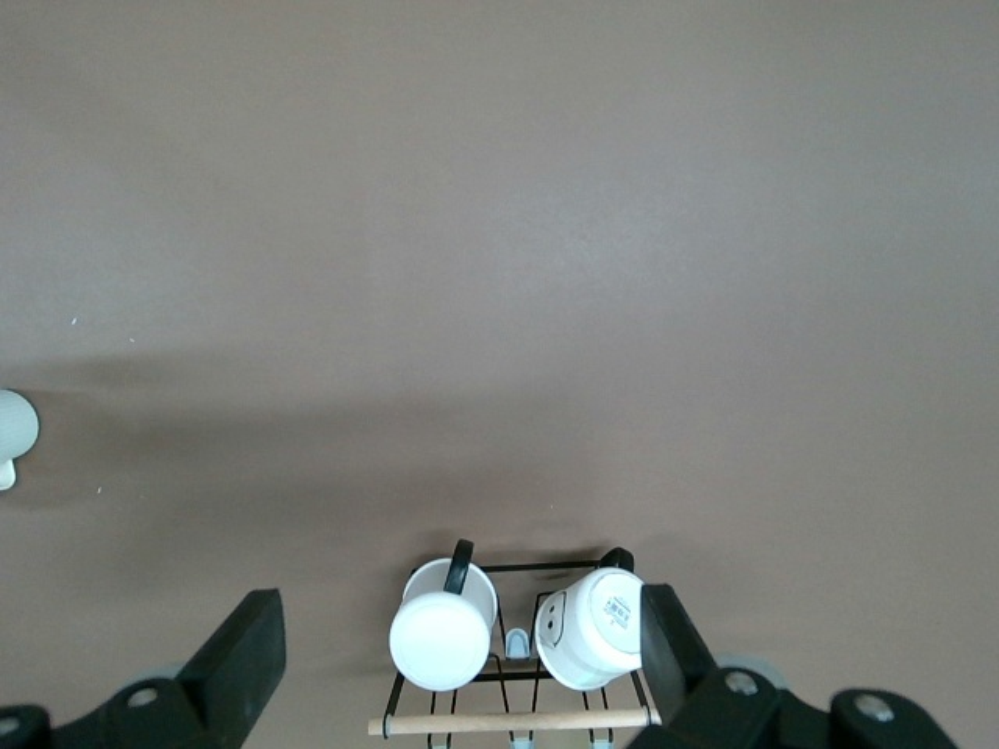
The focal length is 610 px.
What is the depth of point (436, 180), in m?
0.611
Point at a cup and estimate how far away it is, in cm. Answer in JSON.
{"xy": [445, 617], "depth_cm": 51.1}
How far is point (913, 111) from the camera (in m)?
0.596
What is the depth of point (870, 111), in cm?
59.6
